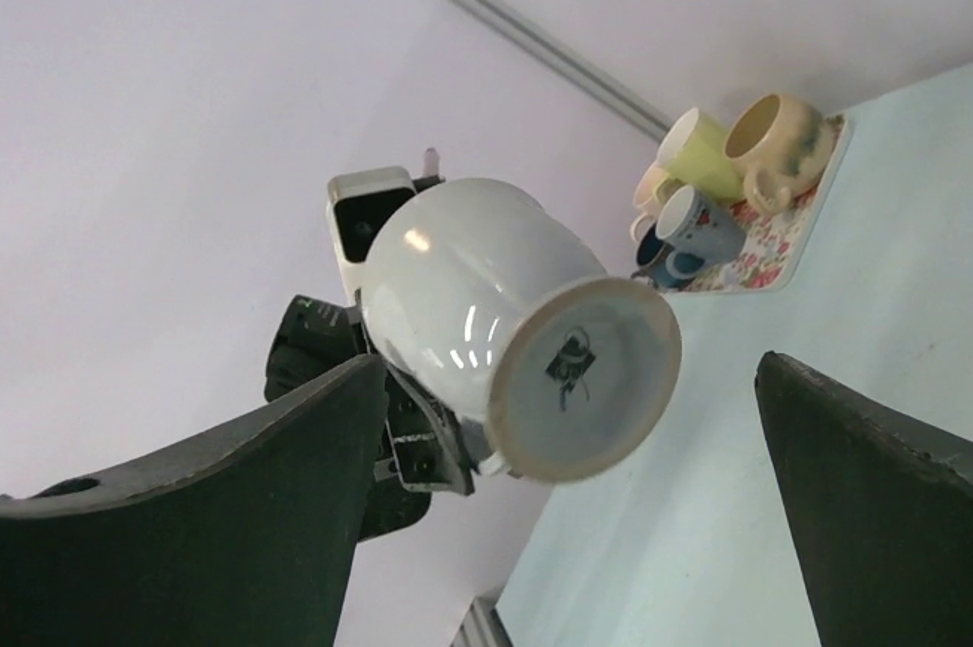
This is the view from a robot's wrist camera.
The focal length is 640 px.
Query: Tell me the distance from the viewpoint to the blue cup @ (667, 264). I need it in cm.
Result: Roughly 76.4 cm
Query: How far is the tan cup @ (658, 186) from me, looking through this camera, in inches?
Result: Roughly 30.9 in
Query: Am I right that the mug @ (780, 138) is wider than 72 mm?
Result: Yes
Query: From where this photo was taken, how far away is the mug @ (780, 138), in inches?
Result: Roughly 24.9 in
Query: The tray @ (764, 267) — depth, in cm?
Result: Roughly 67.5 cm
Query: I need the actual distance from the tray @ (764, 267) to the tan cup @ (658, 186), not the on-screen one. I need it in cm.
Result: Roughly 18.1 cm
